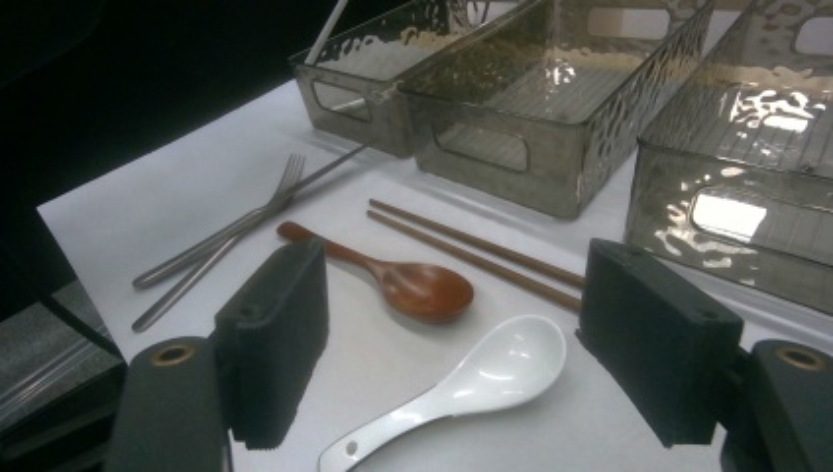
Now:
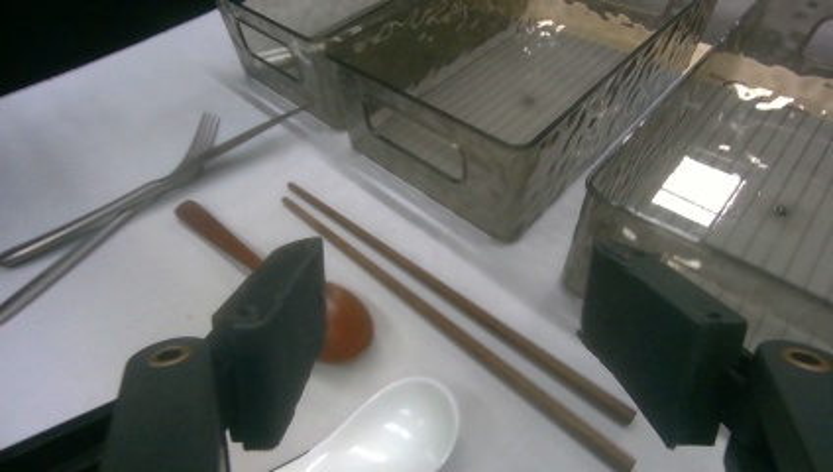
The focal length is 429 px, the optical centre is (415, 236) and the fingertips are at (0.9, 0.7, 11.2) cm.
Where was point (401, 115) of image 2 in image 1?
[469, 125]
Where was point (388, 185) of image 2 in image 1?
[455, 192]
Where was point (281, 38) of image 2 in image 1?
[355, 87]
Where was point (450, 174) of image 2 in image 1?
[515, 167]
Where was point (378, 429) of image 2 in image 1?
[496, 359]
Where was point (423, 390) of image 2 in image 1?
[533, 323]
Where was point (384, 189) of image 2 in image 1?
[452, 196]
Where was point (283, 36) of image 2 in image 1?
[357, 84]
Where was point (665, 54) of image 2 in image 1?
[675, 60]
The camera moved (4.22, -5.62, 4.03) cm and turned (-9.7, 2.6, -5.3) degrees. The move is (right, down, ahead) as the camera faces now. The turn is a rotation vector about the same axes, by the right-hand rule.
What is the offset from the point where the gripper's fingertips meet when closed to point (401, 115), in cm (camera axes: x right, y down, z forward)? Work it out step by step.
Match in image 1: (469, 125)
Lens distortion: small
Without the rotation = (469, 125) rotated by (9.7, -2.6, 5.3) degrees = (466, 49)
Parallax in y = 49 - 115 = -66 px
Pixels from centre = 49 - 236 = -187 px
Depth = (focal length * move down - pixels from centre * move ahead) / parallax = (429 * (-5.62) - (-187) * 4.03) / (-66) = (-2410.98 - (-753.61)) / (-66) = -1657.37 / (-66) = 25.1 cm
Right of the camera = (x - centre x) * depth / focal length = (401 - 415) * 25.1 / 429 = -0.8 cm
Down from the camera = (y - centre y) * depth / focal length = (115 - 236) * 25.1 / 429 = -7.1 cm
Offset = (right, down, depth) - fingertips = (-0.8, -7.1, 25.1) - (0.9, 0.7, 11.2) = (-1.7, -7.8, 13.9) cm
Between the fingers? no
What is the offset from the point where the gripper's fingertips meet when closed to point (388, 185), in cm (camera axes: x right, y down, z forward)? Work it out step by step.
Match in image 1: (455, 192)
Lens distortion: small
Without the rotation = (455, 192) rotated by (9.7, -2.6, 5.3) degrees = (444, 120)
Parallax in y = 120 - 185 = -65 px
Pixels from centre = 120 - 236 = -116 px
Depth = (focal length * move down - pixels from centre * move ahead) / parallax = (429 * (-5.62) - (-116) * 4.03) / (-65) = (-2410.98 - (-467.48)) / (-65) = -1943.5 / (-65) = 29.9 cm
Right of the camera = (x - centre x) * depth / focal length = (388 - 415) * 29.9 / 429 = -1.9 cm
Down from the camera = (y - centre y) * depth / focal length = (185 - 236) * 29.9 / 429 = -3.6 cm
Offset = (right, down, depth) - fingertips = (-1.9, -3.6, 29.9) - (0.9, 0.7, 11.2) = (-2.8, -4.3, 18.7) cm
Between the fingers? no
